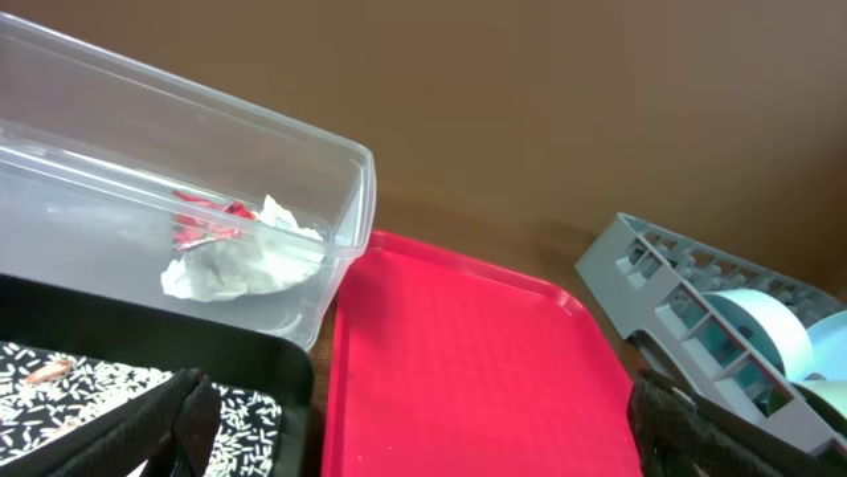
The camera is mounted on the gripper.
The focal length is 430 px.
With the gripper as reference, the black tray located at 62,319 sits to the left.
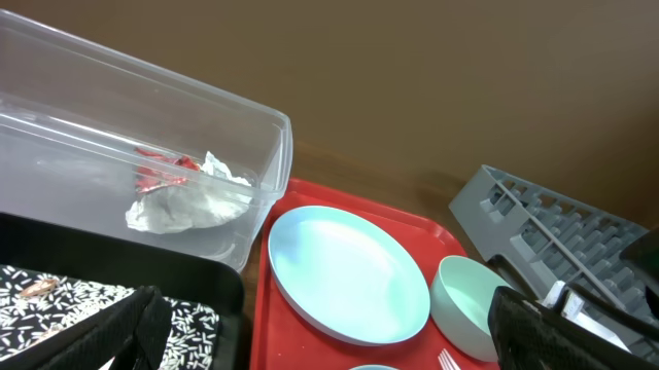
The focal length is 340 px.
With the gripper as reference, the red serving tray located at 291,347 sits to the left.
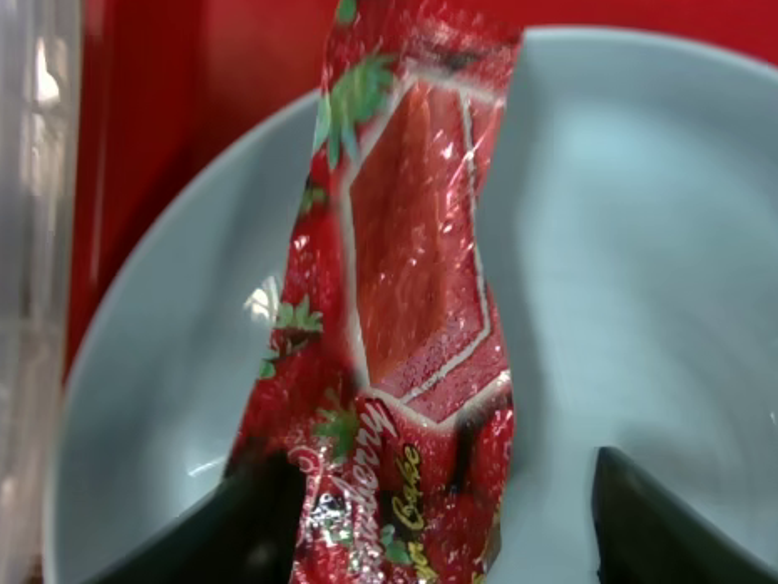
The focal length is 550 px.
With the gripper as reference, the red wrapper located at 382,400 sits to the left.
